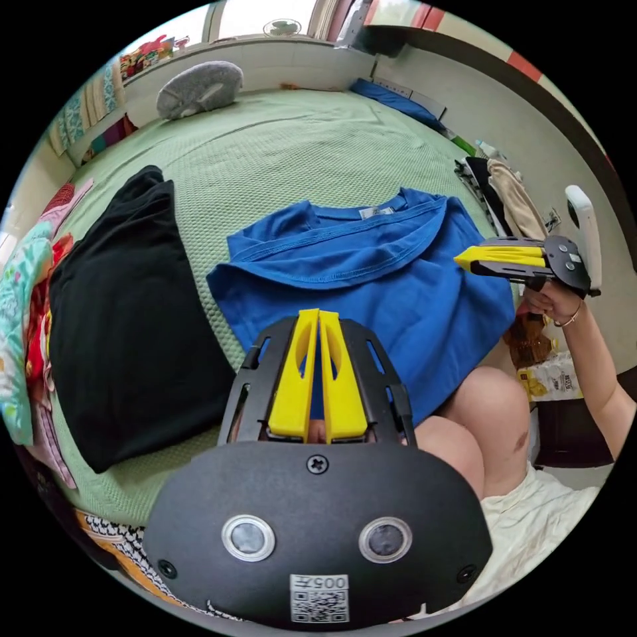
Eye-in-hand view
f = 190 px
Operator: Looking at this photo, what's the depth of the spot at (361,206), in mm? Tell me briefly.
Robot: Seen from the camera, the spot at (361,206) lies at a depth of 297 millimetres.
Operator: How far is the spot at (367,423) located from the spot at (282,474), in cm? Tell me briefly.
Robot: As the crow flies, the spot at (367,423) to the spot at (282,474) is 3.7 centimetres.
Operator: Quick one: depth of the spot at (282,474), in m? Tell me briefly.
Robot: Looking through the camera, the spot at (282,474) is about 0.044 metres away.
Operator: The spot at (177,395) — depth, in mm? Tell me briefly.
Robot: From where the picture was taken, the spot at (177,395) is about 155 millimetres away.
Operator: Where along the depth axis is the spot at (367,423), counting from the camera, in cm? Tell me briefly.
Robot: The spot at (367,423) lies at roughly 6.5 centimetres from the camera.
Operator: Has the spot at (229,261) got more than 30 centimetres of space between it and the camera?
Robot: no
